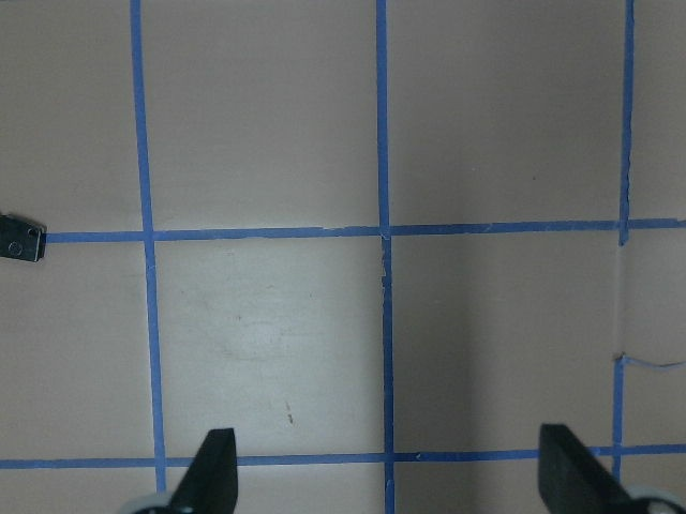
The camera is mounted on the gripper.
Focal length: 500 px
For the log: distance between the surface at (643,299) and the surface at (159,105), in metres? Round it.
Answer: Approximately 0.53 metres.
Is the surface at (643,299) more distant from the camera than 0.3 metres? (yes/no)
Answer: yes
In this picture, how far from the camera is the surface at (75,85), in metres? Round it.
Answer: Somewhere near 0.48 metres.
In the actual world, the surface at (147,246) is how far from the surface at (75,85), in metres? Round it.
Answer: I'd say 0.17 metres.
How far away from the viewer does the surface at (147,246) sit, in metres? Round it.
Answer: The camera is 0.51 metres from the surface at (147,246).
From the camera, how far is the surface at (99,352), in metres? Round it.
Answer: The surface at (99,352) sits about 0.52 metres away.
The surface at (99,352) from the surface at (178,178), distance, in metres? Round it.
Answer: Estimated: 0.20 metres.
